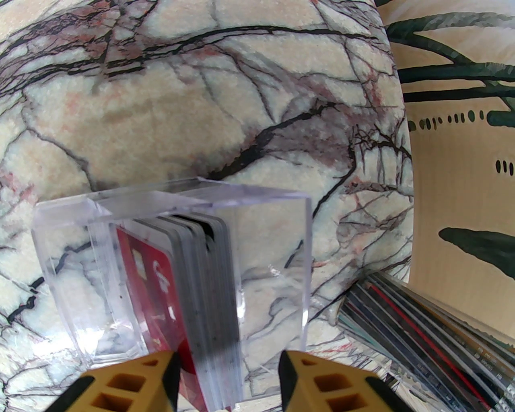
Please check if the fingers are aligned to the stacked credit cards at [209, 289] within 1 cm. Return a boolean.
false
